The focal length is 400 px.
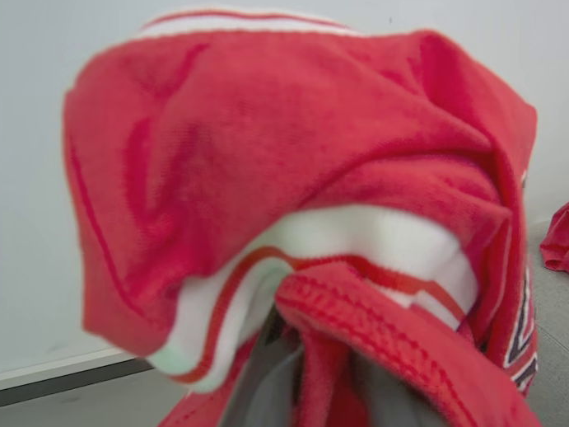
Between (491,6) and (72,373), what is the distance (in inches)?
36.98

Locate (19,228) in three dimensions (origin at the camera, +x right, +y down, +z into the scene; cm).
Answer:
(-35.5, 2.1, 56.2)

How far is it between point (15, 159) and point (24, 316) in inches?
9.78

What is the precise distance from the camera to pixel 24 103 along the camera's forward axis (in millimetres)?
503

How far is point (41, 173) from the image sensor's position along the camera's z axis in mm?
542

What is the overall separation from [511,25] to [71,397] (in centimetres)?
100.8

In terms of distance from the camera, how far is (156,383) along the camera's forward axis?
28.63 inches

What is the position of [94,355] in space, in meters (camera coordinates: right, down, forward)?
(-0.323, 0.242, 0.686)

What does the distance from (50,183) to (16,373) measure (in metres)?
0.34

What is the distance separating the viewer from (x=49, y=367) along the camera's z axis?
2.179 feet

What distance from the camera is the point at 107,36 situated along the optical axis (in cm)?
50.3

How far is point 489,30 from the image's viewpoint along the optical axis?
2.258ft

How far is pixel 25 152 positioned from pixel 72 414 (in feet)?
1.43

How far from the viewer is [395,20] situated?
0.62 m

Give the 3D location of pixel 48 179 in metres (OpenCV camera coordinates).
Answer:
(-0.305, -0.043, 0.547)

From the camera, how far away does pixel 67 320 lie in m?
0.65

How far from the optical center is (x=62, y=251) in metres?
0.60
